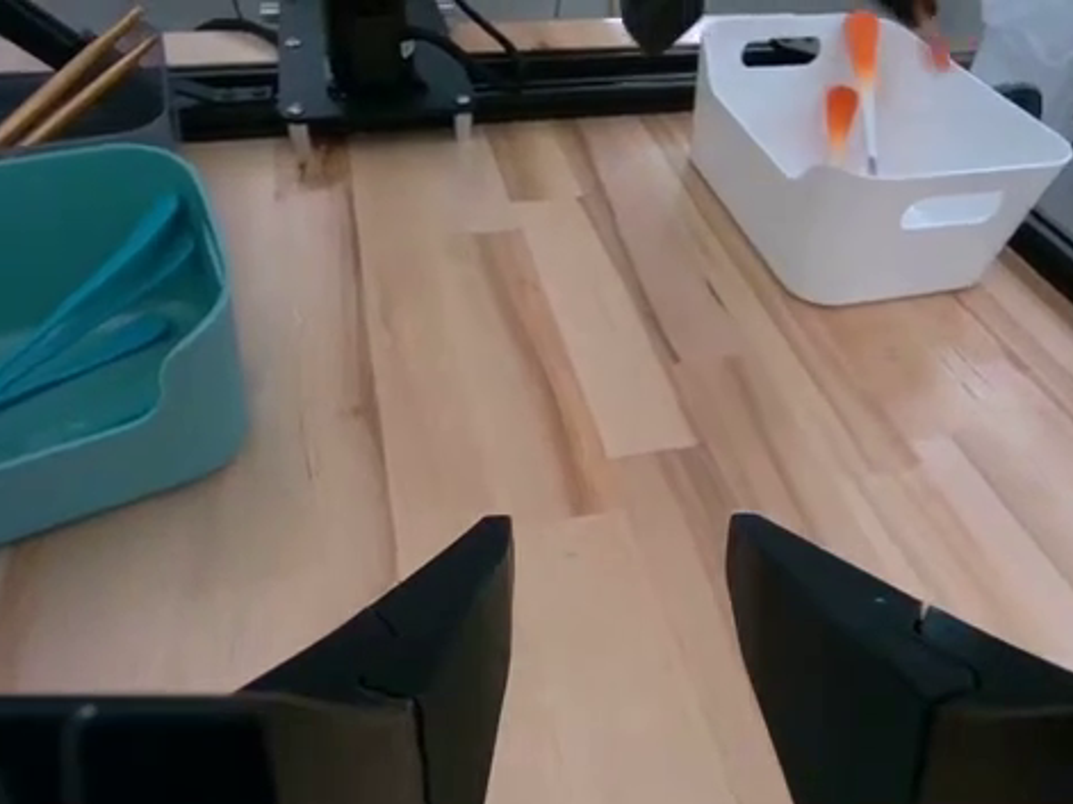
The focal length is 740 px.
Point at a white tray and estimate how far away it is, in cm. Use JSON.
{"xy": [875, 217], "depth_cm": 35.5}
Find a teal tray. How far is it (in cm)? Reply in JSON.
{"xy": [67, 493], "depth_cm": 25.8}
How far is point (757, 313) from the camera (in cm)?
39.3
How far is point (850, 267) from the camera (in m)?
0.379
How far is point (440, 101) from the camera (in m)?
0.486
